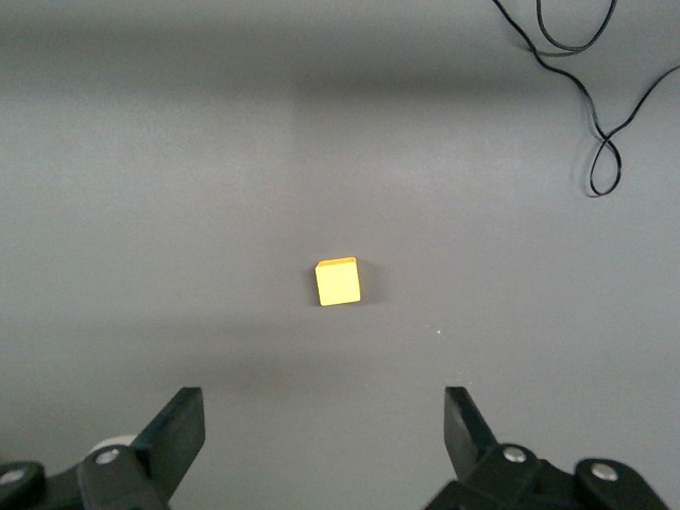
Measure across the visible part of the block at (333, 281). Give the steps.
Actual span: about 5.6 cm
Opposite edges: (316, 284), (360, 278)
Span in pixels = sqrt((360 - 316)^2 + (284 - 278)^2) = 44 px
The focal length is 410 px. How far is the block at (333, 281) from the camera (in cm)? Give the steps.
Depth = focal length * actual span / span in pixels = 410 * 5.6 / 44 = 52.2 cm
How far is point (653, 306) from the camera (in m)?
0.559
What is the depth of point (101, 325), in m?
0.581
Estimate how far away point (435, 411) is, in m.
0.586
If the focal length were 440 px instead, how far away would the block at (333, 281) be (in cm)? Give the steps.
Depth = focal length * actual span / span in pixels = 440 * 5.6 / 44 = 56.0 cm
